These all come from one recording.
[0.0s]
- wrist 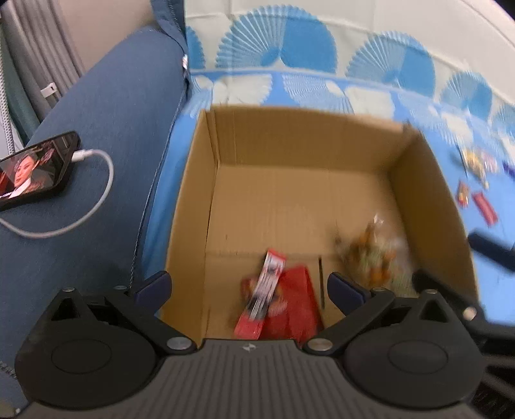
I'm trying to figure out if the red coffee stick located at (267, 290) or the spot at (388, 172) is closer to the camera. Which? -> red coffee stick located at (267, 290)
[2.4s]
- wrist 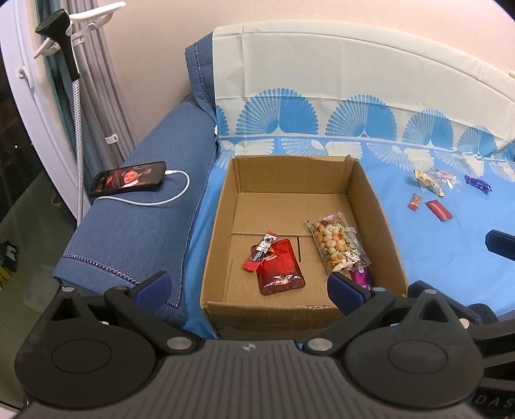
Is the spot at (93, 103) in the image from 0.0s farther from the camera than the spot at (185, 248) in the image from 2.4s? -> no
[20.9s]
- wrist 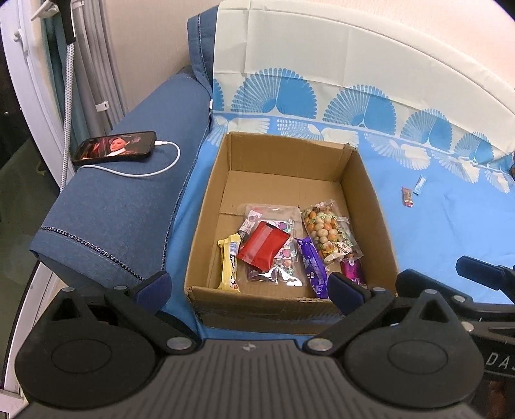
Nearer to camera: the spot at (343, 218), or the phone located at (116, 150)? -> phone located at (116, 150)
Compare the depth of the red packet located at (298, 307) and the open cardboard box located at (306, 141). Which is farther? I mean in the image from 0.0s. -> open cardboard box
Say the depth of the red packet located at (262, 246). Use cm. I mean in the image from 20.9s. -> 37.5
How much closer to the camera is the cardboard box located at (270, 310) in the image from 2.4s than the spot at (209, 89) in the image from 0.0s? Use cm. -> 20.3
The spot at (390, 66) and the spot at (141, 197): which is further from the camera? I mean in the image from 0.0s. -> spot at (390, 66)
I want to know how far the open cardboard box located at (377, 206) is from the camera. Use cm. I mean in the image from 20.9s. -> 36.2
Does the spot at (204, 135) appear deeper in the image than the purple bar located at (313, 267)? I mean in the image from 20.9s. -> yes
